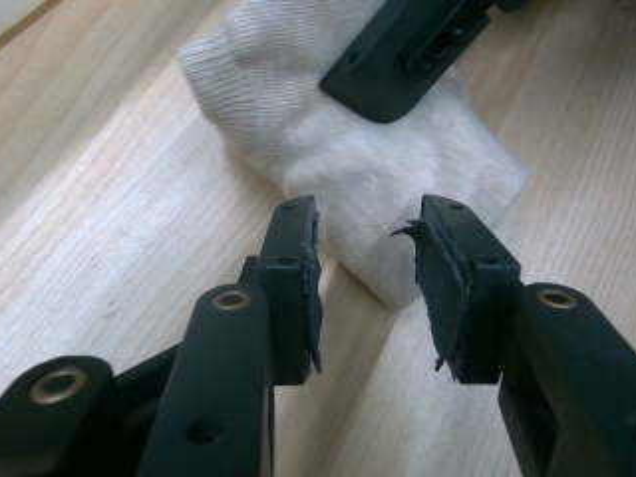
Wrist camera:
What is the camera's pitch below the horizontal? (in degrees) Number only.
71

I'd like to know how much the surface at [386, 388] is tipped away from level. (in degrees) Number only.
0

